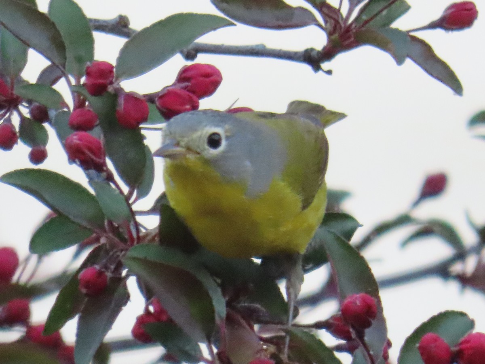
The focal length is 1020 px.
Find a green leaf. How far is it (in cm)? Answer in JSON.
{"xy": [163, 42], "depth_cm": 28.4}
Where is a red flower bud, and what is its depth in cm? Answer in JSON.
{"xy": [199, 79], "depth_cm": 28.6}
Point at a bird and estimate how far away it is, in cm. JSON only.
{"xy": [248, 182], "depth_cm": 32.2}
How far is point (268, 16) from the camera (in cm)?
33.0
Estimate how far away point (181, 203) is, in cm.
30.7
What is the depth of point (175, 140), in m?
0.29
